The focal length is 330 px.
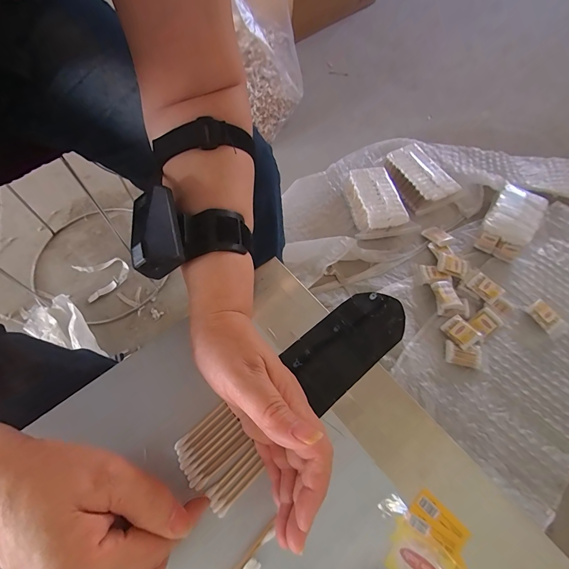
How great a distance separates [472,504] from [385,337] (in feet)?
0.45

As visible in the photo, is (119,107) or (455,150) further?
(455,150)

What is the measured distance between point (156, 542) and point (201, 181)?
24.2 cm

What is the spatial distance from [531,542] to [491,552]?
2.9 cm

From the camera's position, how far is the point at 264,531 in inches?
9.02

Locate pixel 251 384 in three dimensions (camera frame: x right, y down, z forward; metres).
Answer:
(-0.020, 0.060, 0.195)

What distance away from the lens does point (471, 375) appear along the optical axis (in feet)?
2.42

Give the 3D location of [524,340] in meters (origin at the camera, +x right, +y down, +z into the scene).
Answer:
(0.571, 0.133, 0.778)

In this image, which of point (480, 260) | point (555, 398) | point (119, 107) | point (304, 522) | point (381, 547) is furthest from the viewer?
point (480, 260)

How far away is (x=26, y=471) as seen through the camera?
178 mm

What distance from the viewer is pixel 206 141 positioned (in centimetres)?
27.2

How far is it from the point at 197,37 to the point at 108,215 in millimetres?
784

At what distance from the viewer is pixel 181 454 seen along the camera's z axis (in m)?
0.25

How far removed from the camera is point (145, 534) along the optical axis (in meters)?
0.18

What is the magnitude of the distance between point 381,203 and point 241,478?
2.549 ft

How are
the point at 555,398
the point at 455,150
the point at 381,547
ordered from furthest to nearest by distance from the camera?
the point at 455,150 > the point at 555,398 > the point at 381,547

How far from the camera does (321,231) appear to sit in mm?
907

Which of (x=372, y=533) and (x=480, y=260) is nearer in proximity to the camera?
(x=372, y=533)

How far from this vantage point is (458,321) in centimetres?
77.6

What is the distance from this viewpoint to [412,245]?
88.8 cm

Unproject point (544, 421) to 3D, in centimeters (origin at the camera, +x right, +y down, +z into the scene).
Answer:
(55.5, 29.1, 69.7)

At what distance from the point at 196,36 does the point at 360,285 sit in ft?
2.23

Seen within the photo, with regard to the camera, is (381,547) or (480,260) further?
(480,260)
